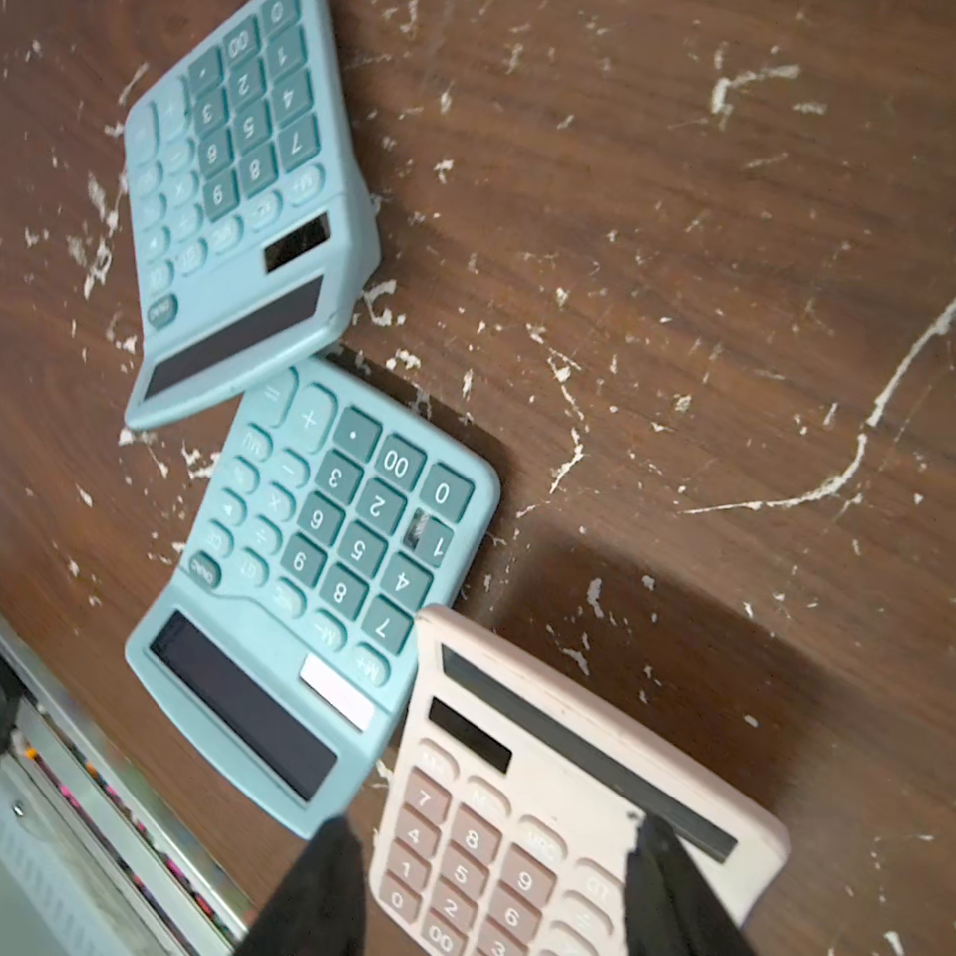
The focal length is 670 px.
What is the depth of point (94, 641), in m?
0.365
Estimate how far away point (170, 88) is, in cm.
27.8
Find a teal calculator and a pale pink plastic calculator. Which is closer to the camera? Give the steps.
Teal calculator: pixel (252, 215), depth ≈ 25.1 cm
Pale pink plastic calculator: pixel (530, 773), depth ≈ 20.9 cm
Depths: 20.9 < 25.1
Closer: pale pink plastic calculator
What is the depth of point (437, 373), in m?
0.249
